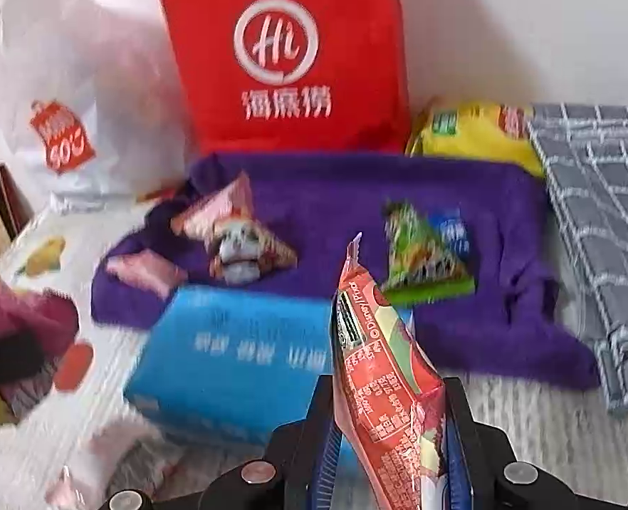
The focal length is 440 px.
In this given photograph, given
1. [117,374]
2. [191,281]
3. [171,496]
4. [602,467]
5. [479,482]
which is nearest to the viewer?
[479,482]

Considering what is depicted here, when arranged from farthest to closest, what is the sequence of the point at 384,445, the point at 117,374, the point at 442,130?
the point at 442,130, the point at 117,374, the point at 384,445

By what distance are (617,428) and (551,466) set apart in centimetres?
5.3

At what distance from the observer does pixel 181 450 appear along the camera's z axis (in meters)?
0.253

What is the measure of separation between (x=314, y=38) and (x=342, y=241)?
0.187 meters

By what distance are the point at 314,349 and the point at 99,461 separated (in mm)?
151

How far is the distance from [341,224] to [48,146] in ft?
1.252

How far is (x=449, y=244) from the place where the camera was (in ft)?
1.075

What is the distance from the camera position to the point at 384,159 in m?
0.412

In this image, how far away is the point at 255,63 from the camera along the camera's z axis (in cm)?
39.6

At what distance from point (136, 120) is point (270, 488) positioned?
1.510 feet

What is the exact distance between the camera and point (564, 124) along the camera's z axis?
381mm

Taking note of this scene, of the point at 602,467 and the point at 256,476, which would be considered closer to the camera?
the point at 256,476

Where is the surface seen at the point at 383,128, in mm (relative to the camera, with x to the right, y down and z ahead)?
(64, -122, 406)

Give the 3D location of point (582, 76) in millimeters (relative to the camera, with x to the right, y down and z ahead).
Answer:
(307, -220, 419)

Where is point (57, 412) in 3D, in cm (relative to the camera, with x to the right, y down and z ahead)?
(-21.0, 11.8, 29.0)

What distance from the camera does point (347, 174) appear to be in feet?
1.409

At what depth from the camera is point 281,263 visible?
1.158ft

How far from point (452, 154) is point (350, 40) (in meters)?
0.147

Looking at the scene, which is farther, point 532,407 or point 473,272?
point 473,272

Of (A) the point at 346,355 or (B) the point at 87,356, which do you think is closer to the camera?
(A) the point at 346,355

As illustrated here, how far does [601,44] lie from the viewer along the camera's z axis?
15.25 inches

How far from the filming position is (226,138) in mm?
465
